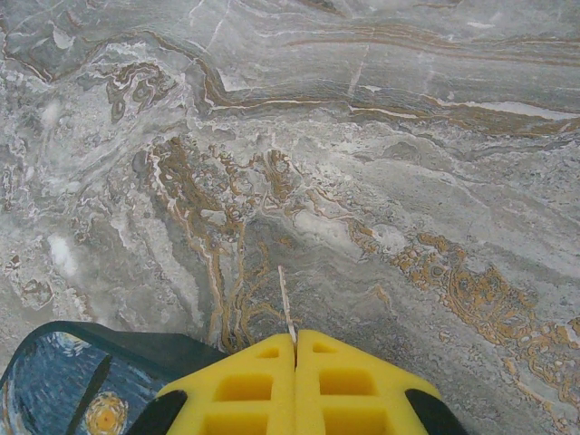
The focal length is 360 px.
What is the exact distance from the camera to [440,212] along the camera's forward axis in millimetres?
170

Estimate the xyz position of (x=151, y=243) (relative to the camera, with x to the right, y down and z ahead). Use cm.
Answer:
(-7.8, 1.4, 19.9)

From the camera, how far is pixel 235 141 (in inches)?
8.22

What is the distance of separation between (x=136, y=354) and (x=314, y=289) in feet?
0.287

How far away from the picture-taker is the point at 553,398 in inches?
5.42

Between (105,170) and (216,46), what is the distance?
0.360 feet

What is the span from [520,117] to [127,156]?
0.225 metres

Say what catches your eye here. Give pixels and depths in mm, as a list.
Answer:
- key [285,304]: 169 mm
- box [73,381]: 100 mm

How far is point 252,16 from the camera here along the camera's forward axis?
0.787ft

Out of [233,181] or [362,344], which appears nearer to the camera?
[362,344]

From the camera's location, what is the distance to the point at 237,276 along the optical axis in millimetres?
181

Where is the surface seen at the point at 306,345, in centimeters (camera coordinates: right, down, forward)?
(0.4, 3.0, 8.2)

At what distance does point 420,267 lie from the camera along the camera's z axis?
16.4 centimetres

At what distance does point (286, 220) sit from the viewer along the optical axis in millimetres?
186

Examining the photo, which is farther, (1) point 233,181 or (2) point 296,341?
(1) point 233,181

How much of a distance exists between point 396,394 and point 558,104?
0.603 feet

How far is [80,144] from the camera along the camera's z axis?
0.235m

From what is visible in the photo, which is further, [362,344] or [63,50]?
[63,50]
